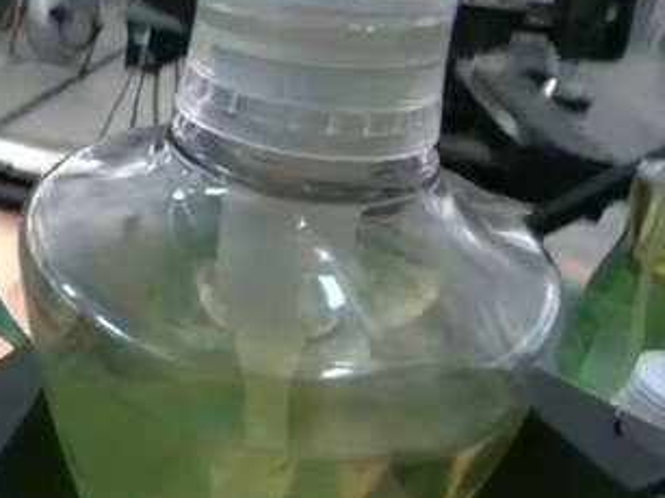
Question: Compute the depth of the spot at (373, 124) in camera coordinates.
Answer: ~7.3 centimeters.

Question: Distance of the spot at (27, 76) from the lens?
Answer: ~358.4 centimeters.

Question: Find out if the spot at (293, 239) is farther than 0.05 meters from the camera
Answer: Yes.

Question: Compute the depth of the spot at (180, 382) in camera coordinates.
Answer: ~6.6 centimeters.

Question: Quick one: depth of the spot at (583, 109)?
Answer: ~122.8 centimeters.

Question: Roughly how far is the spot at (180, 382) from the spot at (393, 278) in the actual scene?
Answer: ~2.4 centimeters.

